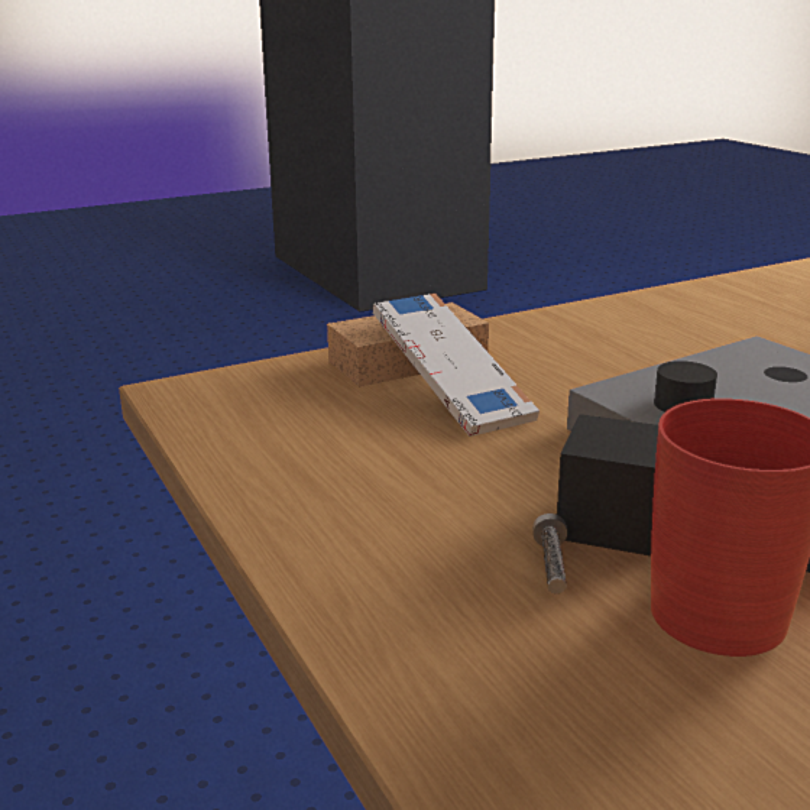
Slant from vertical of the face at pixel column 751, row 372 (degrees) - 90 degrees
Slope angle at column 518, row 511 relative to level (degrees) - 0 degrees
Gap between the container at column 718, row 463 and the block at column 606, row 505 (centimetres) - 2.0 centimeters
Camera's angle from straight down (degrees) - 66 degrees
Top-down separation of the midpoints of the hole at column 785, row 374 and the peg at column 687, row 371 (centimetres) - 10.2 centimeters
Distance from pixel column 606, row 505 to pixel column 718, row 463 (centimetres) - 12.2 centimeters
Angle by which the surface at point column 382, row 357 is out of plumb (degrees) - 0 degrees
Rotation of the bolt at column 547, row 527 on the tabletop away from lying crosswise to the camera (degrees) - 86 degrees
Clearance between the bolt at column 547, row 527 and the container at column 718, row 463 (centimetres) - 4.2 centimeters
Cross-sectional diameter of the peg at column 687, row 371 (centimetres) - 3.8 centimeters
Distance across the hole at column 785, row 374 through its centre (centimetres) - 3.0 centimeters
